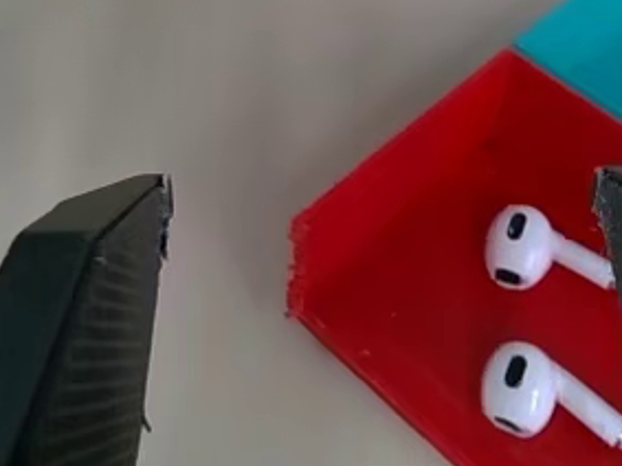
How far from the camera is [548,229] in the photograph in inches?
7.93

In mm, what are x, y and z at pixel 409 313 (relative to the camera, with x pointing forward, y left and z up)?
(204, -23, -18)

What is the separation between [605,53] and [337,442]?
13.5 cm

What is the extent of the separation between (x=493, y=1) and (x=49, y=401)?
0.24m

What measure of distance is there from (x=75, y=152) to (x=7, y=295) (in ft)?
0.58

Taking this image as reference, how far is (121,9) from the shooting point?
270mm

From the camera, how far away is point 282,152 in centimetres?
24.2

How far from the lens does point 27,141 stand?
0.807 feet

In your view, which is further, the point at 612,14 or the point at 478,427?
the point at 612,14

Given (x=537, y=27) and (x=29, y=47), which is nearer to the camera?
(x=537, y=27)

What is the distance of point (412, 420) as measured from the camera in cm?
19.3

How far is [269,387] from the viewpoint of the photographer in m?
0.21

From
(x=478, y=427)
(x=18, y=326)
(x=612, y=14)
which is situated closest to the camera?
(x=18, y=326)

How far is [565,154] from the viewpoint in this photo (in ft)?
0.70

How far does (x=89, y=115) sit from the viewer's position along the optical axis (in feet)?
0.82

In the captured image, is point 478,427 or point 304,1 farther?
point 304,1

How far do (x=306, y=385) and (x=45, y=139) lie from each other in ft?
0.34

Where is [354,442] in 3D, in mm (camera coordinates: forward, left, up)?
(199, -10, -46)

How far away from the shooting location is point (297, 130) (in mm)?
246

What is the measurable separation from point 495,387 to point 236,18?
0.14 m

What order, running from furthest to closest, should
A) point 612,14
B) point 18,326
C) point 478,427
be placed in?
point 612,14 > point 478,427 > point 18,326

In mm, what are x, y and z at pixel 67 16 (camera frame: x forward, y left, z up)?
(270, 76, 68)

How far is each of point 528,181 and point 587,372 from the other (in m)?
0.05
